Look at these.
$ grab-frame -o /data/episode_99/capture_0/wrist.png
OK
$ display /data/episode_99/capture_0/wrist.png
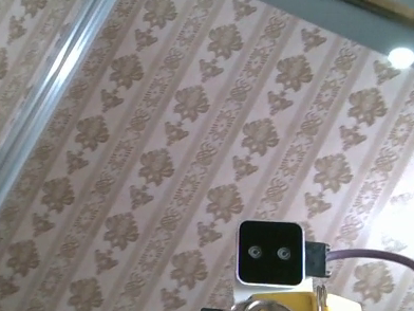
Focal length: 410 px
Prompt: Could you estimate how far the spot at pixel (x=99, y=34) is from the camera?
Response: ~0.816 metres

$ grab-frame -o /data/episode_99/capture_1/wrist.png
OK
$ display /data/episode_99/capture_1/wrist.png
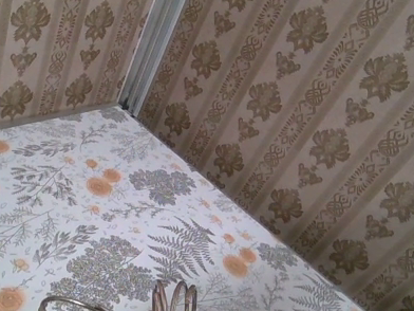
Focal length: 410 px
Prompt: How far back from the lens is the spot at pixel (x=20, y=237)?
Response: ~0.474 metres

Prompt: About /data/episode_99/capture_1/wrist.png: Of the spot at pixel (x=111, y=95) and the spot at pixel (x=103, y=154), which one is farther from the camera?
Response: the spot at pixel (x=111, y=95)

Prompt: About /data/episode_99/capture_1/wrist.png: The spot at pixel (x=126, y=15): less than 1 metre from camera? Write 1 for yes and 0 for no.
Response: 1

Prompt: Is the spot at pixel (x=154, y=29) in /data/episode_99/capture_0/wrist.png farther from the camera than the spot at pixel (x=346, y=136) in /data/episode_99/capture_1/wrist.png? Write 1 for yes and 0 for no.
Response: 1

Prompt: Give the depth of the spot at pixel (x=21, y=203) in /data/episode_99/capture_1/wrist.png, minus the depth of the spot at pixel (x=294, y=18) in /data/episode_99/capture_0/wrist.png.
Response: -0.293 metres

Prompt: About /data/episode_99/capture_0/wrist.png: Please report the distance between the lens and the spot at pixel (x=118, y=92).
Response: ~0.790 metres

